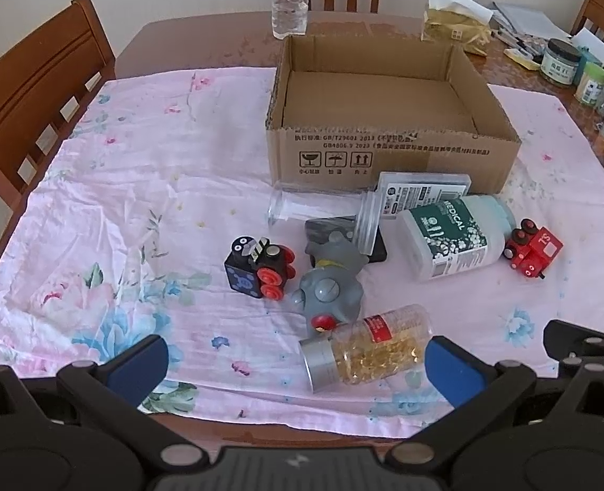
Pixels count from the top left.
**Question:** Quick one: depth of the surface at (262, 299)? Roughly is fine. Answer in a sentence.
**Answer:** From the lens, the surface at (262, 299) is about 0.33 m away.

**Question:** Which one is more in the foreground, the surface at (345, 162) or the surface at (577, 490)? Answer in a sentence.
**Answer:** Between the surface at (345, 162) and the surface at (577, 490), the one that comes first in depth is the surface at (577, 490).

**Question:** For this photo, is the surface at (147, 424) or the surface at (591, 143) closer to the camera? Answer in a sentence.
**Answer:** In this photo, of the surface at (147, 424) and the surface at (591, 143), the one closer to the camera is the surface at (147, 424).

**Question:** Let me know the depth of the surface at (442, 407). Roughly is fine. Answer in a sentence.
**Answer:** Along the camera's viewing axis, the surface at (442, 407) is 0.26 m out.

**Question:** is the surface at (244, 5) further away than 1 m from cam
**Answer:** Yes.

